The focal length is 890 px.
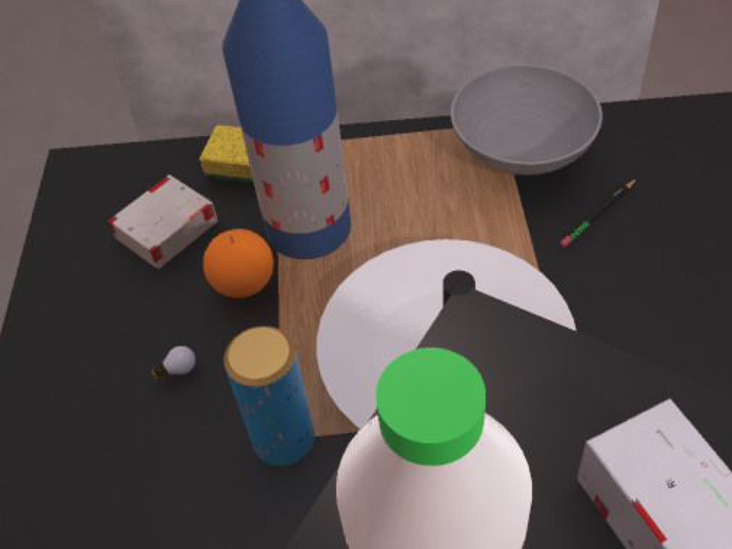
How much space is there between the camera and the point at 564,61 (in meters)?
1.364

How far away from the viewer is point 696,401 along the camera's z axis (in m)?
0.440

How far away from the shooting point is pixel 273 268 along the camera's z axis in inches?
34.71

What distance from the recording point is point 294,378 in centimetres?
66.6

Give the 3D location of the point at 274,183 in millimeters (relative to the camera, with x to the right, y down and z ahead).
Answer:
(-83, -83, 804)

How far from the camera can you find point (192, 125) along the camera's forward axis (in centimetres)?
143.0

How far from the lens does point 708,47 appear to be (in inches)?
96.58

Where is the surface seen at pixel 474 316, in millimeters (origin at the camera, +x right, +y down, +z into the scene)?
(59, 23, 482)

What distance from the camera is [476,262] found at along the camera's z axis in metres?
0.845

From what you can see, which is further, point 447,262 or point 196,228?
point 196,228

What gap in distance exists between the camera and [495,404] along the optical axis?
44.8cm

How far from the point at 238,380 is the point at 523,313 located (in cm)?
24.9

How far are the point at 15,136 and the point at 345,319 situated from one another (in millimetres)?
1902

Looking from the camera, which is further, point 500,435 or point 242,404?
point 242,404

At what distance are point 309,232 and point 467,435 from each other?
62.8cm

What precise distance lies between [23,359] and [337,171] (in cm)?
34.1

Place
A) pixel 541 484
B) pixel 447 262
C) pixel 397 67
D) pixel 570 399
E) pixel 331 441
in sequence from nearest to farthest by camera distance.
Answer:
pixel 541 484
pixel 570 399
pixel 331 441
pixel 447 262
pixel 397 67
